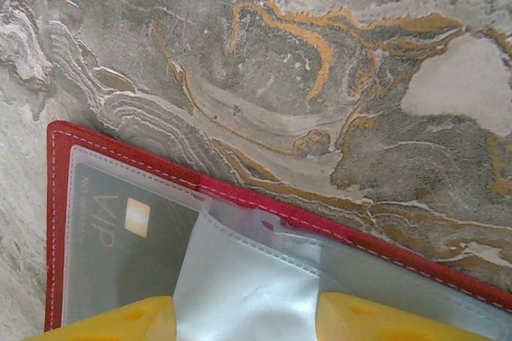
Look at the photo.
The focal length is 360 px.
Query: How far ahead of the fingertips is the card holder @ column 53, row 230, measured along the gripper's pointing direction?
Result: about 1.7 inches
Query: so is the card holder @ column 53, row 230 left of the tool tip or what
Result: yes
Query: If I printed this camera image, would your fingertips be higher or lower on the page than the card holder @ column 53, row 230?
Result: lower
